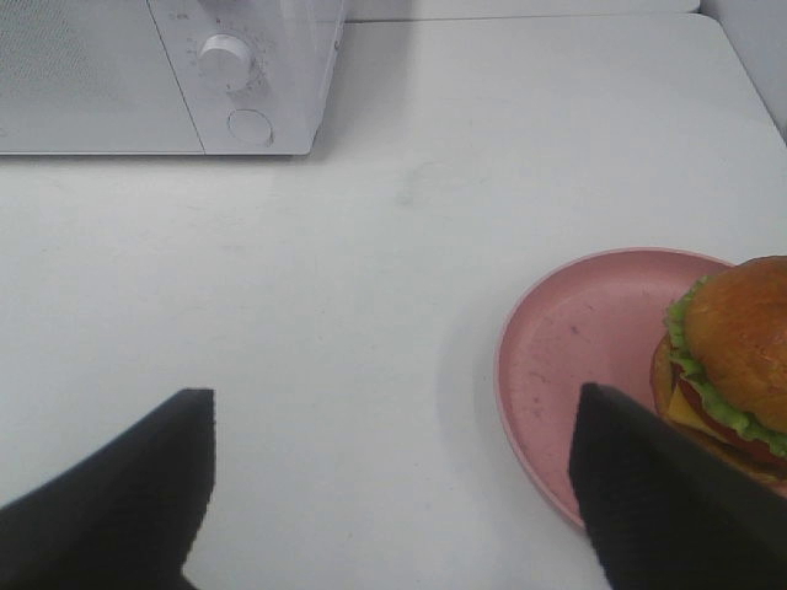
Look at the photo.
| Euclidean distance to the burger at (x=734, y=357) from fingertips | 9.4 inches |
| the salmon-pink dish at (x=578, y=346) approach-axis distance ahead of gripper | 10.0 inches |
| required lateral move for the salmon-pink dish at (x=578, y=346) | Right |
